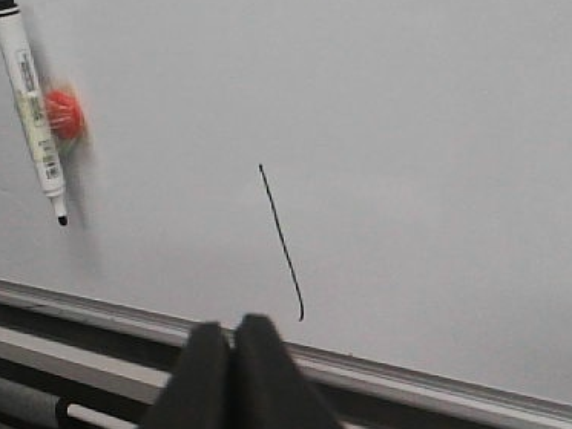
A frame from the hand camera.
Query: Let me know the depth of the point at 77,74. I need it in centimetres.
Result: The point at 77,74 sits about 41.1 cm away.
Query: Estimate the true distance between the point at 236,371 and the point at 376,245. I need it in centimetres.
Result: roughly 26.8 cm
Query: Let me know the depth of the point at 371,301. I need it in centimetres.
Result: That's 37.7 cm.
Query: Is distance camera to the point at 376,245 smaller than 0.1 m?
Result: no
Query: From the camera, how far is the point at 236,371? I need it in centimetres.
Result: About 9.7 cm from the camera.
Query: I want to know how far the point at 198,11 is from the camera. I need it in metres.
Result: Maybe 0.352 m.
